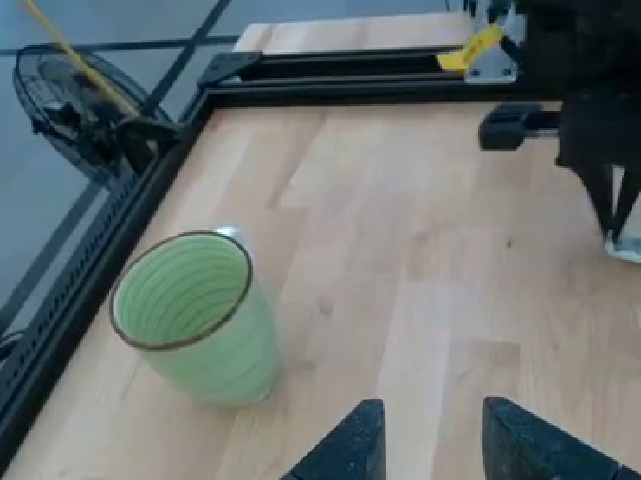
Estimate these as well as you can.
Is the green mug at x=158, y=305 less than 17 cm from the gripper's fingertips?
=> no
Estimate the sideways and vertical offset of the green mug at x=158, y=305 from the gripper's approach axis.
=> left by 15.2 cm, down by 6.0 cm
